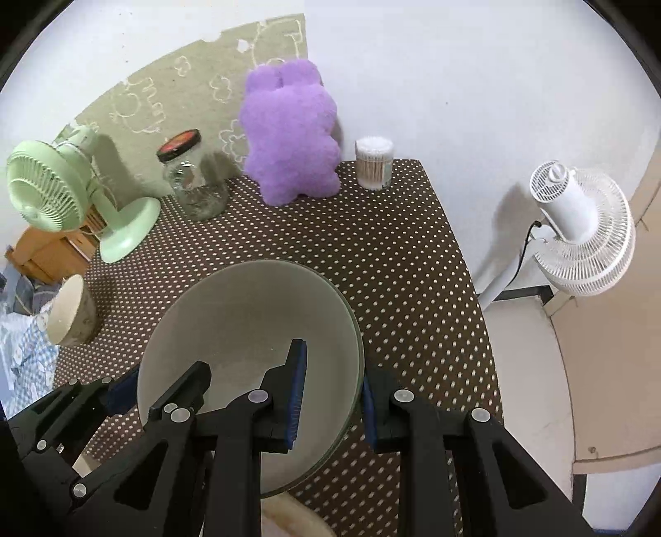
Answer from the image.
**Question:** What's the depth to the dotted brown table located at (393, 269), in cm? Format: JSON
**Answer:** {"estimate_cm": 29.1}

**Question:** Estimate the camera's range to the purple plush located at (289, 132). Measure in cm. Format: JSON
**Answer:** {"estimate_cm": 28.7}

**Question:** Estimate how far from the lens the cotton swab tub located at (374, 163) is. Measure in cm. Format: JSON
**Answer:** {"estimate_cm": 32.7}

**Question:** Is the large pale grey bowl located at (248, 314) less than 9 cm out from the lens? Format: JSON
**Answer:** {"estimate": false}

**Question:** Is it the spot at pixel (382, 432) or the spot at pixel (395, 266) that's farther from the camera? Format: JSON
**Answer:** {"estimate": "spot at pixel (395, 266)"}

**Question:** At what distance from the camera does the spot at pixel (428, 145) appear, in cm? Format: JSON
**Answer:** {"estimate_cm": 40.0}

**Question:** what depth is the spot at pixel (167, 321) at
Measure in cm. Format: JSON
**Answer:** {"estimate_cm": 12.9}

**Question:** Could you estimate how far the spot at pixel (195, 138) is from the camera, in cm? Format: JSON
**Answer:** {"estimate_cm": 27.4}

